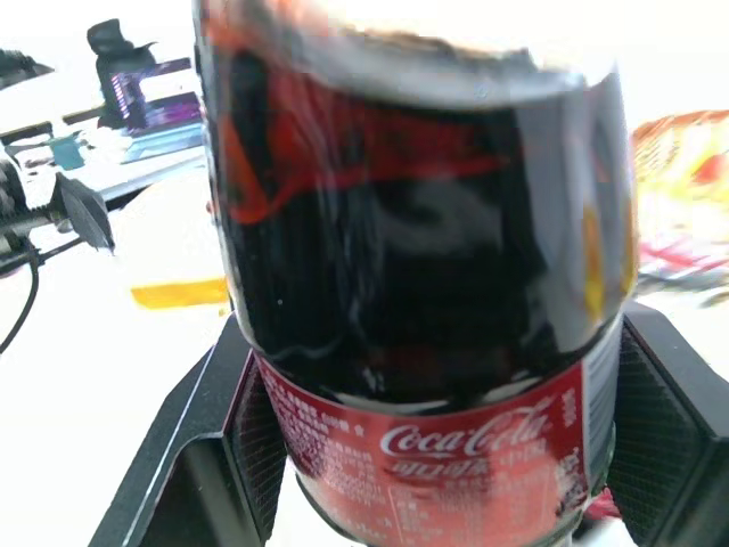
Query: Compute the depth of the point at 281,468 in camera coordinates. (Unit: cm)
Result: 7.2 centimetres.
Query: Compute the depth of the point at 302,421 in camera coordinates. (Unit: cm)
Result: 5.9 centimetres.
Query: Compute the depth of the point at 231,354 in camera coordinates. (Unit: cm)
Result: 6.8 centimetres.
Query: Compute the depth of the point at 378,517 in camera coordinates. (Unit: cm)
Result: 6.0 centimetres.
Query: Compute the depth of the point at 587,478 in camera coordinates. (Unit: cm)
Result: 6.3 centimetres.
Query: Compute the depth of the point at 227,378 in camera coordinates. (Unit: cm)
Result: 6.5 centimetres.
